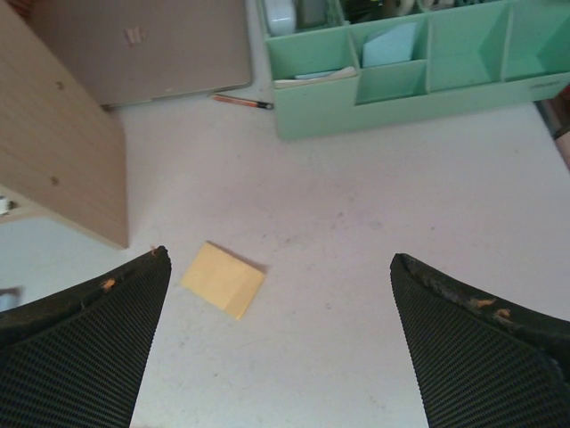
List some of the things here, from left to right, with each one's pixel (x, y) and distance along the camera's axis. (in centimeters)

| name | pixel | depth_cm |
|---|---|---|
| wooden board | [61, 153] | 29.4 |
| silver laptop | [123, 52] | 46.2 |
| yellow sticky note | [224, 281] | 35.7 |
| white cylindrical container | [280, 14] | 36.1 |
| light blue paper | [395, 45] | 36.5 |
| green desk organizer | [497, 53] | 36.9 |

